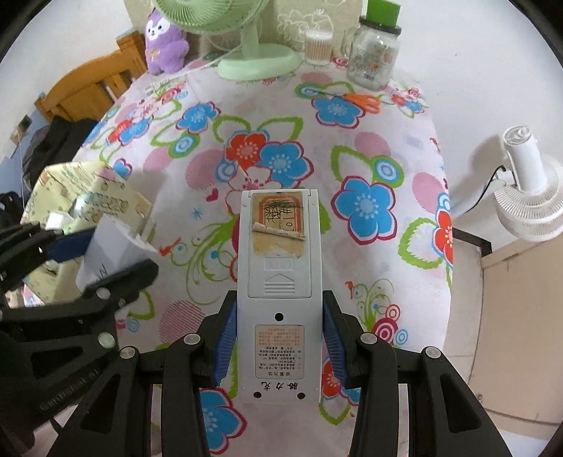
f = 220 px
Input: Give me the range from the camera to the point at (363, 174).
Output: Looks like 25.5cm.
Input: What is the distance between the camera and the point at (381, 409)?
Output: About 4.0cm from the camera.
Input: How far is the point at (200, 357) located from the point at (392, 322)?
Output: That's roughly 19.2cm.
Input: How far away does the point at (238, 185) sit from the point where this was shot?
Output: 25.3cm, roughly.
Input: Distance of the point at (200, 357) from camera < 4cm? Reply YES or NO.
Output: NO
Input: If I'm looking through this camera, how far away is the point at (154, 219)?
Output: The depth is 24.2cm.
